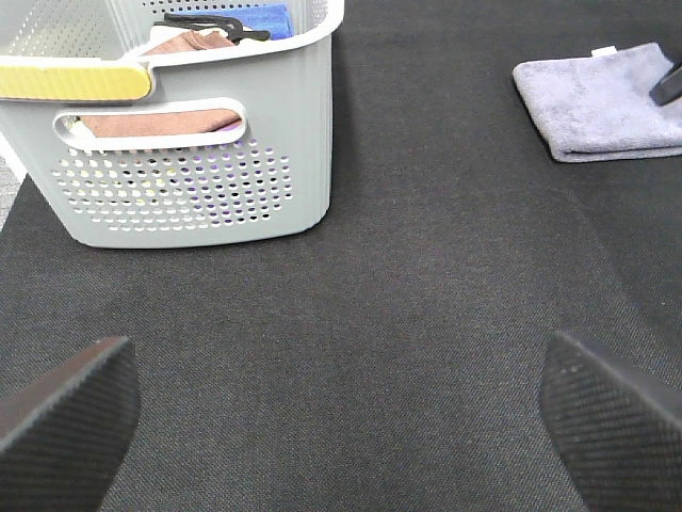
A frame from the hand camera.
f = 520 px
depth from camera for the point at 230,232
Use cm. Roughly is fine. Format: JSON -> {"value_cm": 43}
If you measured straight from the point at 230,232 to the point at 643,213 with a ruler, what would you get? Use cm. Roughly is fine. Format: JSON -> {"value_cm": 35}
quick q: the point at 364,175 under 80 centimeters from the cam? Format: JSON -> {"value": true}
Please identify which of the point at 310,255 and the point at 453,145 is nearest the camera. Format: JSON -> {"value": "point at 310,255"}
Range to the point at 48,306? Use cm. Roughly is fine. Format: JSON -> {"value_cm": 41}
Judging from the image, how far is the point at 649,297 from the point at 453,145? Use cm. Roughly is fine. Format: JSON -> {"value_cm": 21}
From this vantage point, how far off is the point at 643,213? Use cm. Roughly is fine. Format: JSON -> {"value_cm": 46}
